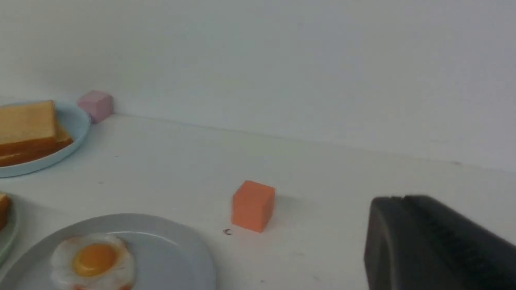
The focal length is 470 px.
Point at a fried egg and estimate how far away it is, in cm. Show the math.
Location: (91, 258)
Edge pixels: (51, 265), (134, 265)
Size in the image = 134 - 51 = 83 px
Actual size ≈ 7.7 cm
Distance = focal length · actual size / size in the image = 470 · 7.7 / 83 = 43.6 cm
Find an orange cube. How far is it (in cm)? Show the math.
Location: (253, 205)
Edge pixels: (245, 228), (259, 183)
Size in the image = √((259 - 245)² + (228 - 183)²) = 47 px
Actual size ≈ 4.9 cm
Distance = focal length · actual size / size in the image = 470 · 4.9 / 47 = 49.0 cm
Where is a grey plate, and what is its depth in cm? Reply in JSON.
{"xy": [167, 248], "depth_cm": 46.6}
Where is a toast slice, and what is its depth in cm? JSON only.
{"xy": [8, 129], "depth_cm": 61.8}
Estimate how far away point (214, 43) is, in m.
0.628
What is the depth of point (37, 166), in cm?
59.2
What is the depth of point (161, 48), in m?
0.658
